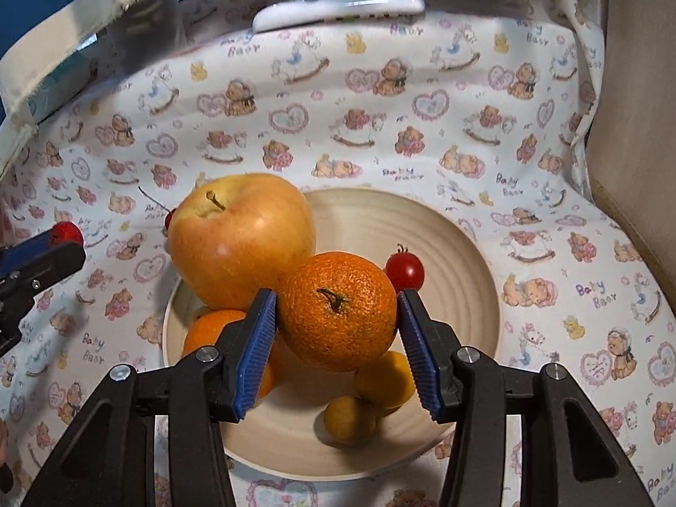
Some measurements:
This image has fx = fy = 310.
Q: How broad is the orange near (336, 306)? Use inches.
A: 1.8 inches.
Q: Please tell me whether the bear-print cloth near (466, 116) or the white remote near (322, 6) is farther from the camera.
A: The bear-print cloth.
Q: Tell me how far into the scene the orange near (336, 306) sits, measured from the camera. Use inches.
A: 4.1 inches.
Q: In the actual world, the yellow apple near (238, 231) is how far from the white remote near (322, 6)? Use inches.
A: 7.2 inches.
